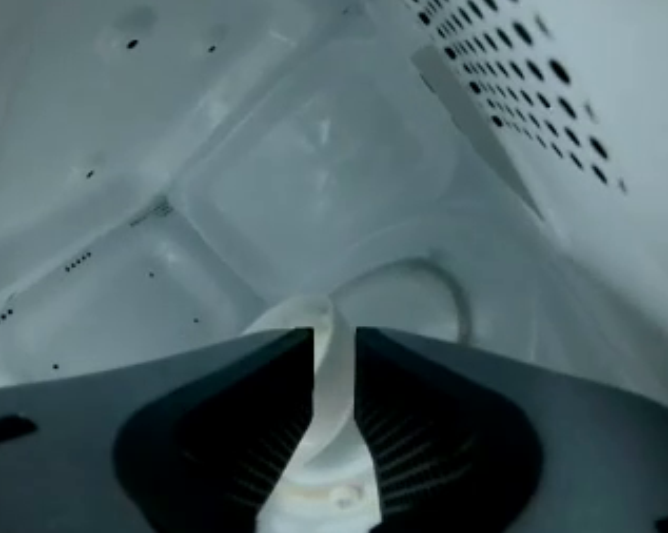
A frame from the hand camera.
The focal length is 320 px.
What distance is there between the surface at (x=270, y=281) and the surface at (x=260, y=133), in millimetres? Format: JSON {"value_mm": 172}
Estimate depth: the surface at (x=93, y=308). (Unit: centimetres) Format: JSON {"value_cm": 23.5}
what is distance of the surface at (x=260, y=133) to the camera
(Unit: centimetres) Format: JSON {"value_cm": 28.0}
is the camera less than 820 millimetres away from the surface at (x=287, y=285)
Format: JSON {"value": true}
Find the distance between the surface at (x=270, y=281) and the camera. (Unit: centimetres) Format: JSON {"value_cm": 37.8}
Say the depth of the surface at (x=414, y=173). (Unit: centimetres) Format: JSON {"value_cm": 27.2}
